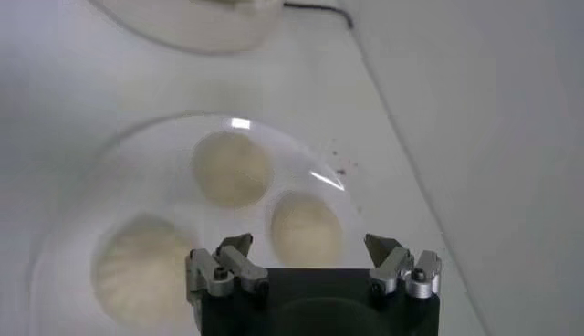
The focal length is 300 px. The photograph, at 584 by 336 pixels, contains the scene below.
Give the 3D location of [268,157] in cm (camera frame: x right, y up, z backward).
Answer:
(-3.1, 1.4, -35.1)

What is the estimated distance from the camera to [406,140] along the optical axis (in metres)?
0.480

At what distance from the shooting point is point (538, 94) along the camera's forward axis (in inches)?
13.30

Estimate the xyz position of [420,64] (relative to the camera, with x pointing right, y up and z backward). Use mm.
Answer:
(201, 169, -479)

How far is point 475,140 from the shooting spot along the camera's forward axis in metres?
0.406

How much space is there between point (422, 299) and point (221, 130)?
25.8 centimetres

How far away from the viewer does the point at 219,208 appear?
1.028 ft

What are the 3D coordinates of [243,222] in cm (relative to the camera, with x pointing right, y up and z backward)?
(-5.6, -5.6, -31.9)

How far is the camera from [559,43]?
1.044 ft

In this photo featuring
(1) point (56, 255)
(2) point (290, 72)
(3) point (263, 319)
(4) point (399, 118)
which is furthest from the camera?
(4) point (399, 118)

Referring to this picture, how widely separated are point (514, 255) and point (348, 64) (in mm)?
358

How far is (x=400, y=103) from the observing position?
508 mm

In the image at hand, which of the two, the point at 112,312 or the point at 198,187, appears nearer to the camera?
the point at 112,312

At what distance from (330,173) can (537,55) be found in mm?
270

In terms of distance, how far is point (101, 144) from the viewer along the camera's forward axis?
0.293 m

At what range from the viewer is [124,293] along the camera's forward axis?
0.829ft

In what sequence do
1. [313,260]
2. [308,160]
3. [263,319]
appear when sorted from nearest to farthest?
[263,319] → [313,260] → [308,160]

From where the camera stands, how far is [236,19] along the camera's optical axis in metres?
0.412

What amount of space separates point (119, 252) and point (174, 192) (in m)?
0.071

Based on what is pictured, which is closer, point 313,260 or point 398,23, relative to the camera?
point 313,260

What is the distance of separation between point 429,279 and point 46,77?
14.86 inches

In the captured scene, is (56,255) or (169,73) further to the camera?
(169,73)

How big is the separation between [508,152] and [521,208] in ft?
0.232
